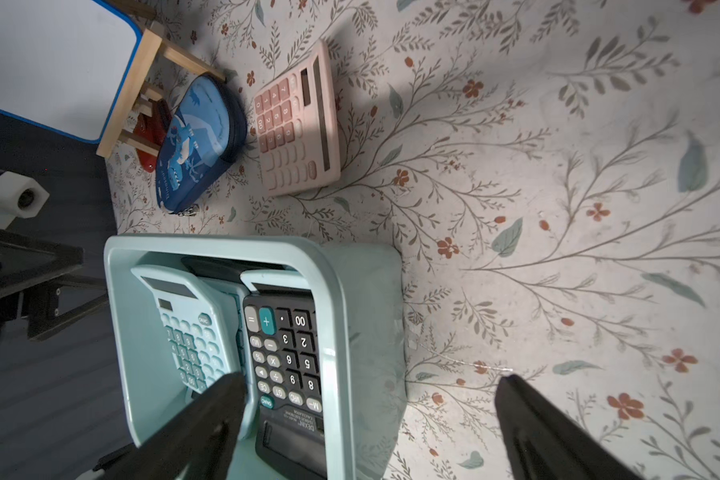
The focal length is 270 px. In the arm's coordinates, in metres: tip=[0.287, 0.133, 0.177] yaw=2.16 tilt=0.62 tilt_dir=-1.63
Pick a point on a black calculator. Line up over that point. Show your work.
Black calculator: pixel (287, 353)
Where the gripper would land: (469, 276)
Offset right in the image ≈ -0.131 m
Offset up in the image ≈ -0.061 m
Image right, in the arm's axes = (cos(yaw), sin(yaw)) = (cos(2.16), sin(2.16)) = (-0.556, 0.831)
Image up, in the arm's axes = (-sin(yaw), cos(yaw)) = (-0.831, -0.556)
Move = offset right × image right + offset up × image up = -0.131 × (-0.556, 0.831) + (-0.061) × (-0.831, -0.556) = (0.124, -0.075) m
New position = tip + move = (0.287, 0.133) + (0.124, -0.075) = (0.411, 0.058) m
Length of the move = √(0.124² + (-0.075)²) = 0.145 m
Lined up before the move (within 0.02 m)? 0.145 ≥ 0.02, so no
